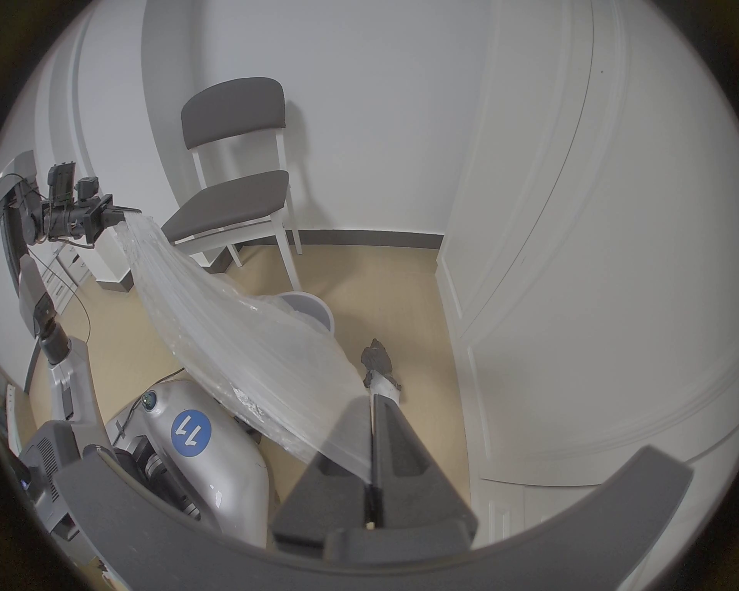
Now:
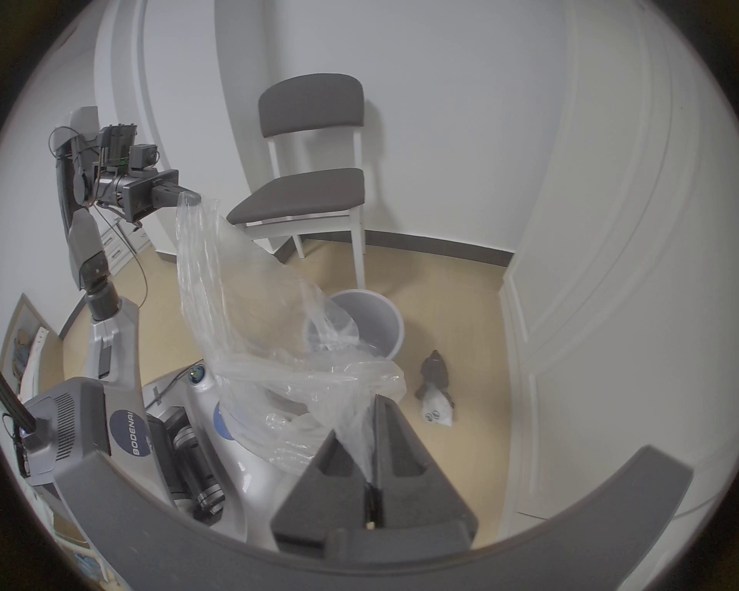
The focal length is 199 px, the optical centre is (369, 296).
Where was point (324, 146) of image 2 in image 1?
[249, 150]
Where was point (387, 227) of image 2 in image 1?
[320, 225]
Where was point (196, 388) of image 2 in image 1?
[152, 414]
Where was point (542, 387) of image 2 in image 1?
[479, 358]
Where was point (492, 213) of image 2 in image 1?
[420, 201]
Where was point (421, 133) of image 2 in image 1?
[343, 130]
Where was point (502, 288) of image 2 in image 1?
[437, 269]
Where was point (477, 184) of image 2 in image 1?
[402, 174]
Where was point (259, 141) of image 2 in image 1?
[184, 154]
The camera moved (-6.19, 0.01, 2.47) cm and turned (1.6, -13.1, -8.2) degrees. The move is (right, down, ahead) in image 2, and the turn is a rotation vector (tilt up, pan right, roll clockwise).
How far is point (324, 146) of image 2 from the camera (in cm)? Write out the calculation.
Same point in image 1: (249, 150)
Lens distortion: too large to triangulate
Estimated depth: about 74.4 cm
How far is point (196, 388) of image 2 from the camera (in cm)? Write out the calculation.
Same point in image 1: (152, 414)
Lens distortion: too large to triangulate
Estimated depth: about 31.6 cm
